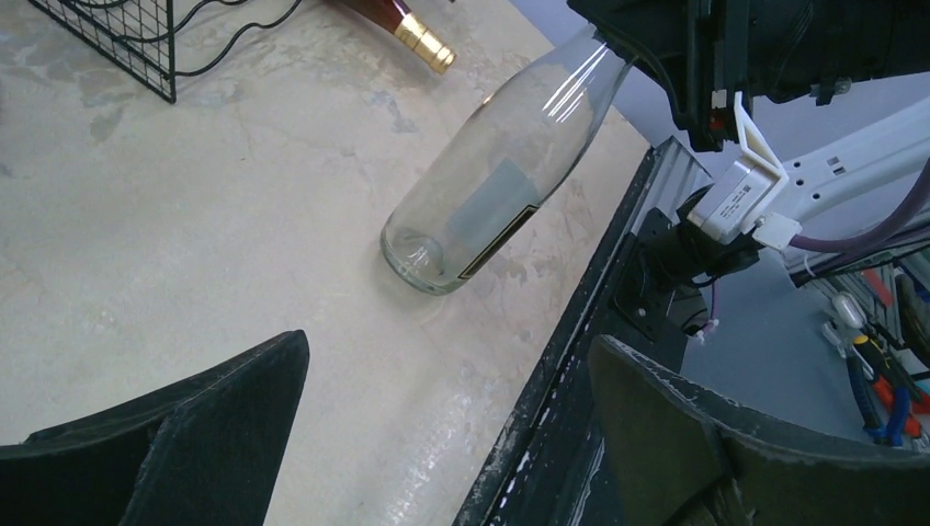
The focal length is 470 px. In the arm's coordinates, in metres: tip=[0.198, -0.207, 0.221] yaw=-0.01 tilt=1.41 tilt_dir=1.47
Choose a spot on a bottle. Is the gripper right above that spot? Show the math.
Bottle: at (511, 153)
Spot straight below the gripper: (305, 451)
Gap right in the picture ≈ 0.071 m
Gap up in the picture ≈ 0.167 m
Picture right, in the arm's axes = (cos(yaw), sin(yaw)) = (cos(-0.01), sin(-0.01)) = (1.000, -0.010)
Picture up, in the arm's axes = (-sin(yaw), cos(yaw)) = (0.010, 1.000)
Move = gap right × picture right + gap up × picture up = 0.071 × (1.000, -0.010) + 0.167 × (0.010, 1.000) = (0.073, 0.166) m
Goal = tip + move = (0.198, -0.207) + (0.073, 0.166) = (0.271, -0.041) m
Length of the move = √(0.073² + 0.166²) = 0.181 m
Lined up (within 0.02 m)? 0.181 ≥ 0.02, so no
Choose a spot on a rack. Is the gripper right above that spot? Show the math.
Rack: at (137, 26)
Spot straight below the gripper: (305, 451)
Gap right in the picture ≈ -0.191 m
Gap up in the picture ≈ 0.302 m
Picture right, in the arm's axes = (cos(yaw), sin(yaw)) = (cos(-0.01), sin(-0.01)) = (1.000, -0.010)
Picture up, in the arm's axes = (-sin(yaw), cos(yaw)) = (0.010, 1.000)
Move = gap right × picture right + gap up × picture up = -0.191 × (1.000, -0.010) + 0.302 × (0.010, 1.000) = (-0.188, 0.304) m
Goal = tip + move = (0.198, -0.207) + (-0.188, 0.304) = (0.010, 0.097) m
Length of the move = √((-0.188)² + 0.304²) = 0.357 m
Lined up (within 0.02 m)? 0.357 ≥ 0.02, so no
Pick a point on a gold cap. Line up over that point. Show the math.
Gold cap: at (411, 32)
Spot straight below the gripper: (305, 451)
Gap right in the picture ≈ 0.023 m
Gap up in the picture ≈ 0.398 m
Picture right, in the arm's axes = (cos(yaw), sin(yaw)) = (cos(-0.01), sin(-0.01)) = (1.000, -0.010)
Picture up, in the arm's axes = (-sin(yaw), cos(yaw)) = (0.010, 1.000)
Move = gap right × picture right + gap up × picture up = 0.023 × (1.000, -0.010) + 0.398 × (0.010, 1.000) = (0.027, 0.398) m
Goal = tip + move = (0.198, -0.207) + (0.027, 0.398) = (0.225, 0.191) m
Length of the move = √(0.027² + 0.398²) = 0.399 m
Lined up already (within 0.02 m)? 0.399 ≥ 0.02, so no
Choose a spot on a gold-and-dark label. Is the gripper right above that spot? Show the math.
Gold-and-dark label: at (518, 221)
Spot straight below the gripper: (305, 451)
Gap right in the picture ≈ 0.100 m
Gap up in the picture ≈ 0.146 m
Picture right, in the arm's axes = (cos(yaw), sin(yaw)) = (cos(-0.01), sin(-0.01)) = (1.000, -0.010)
Picture up, in the arm's axes = (-sin(yaw), cos(yaw)) = (0.010, 1.000)
Move = gap right × picture right + gap up × picture up = 0.100 × (1.000, -0.010) + 0.146 × (0.010, 1.000) = (0.101, 0.145) m
Goal = tip + move = (0.198, -0.207) + (0.101, 0.145) = (0.299, -0.062) m
Length of the move = √(0.101² + 0.145²) = 0.177 m
Lined up (within 0.02 m)? 0.177 ≥ 0.02, so no
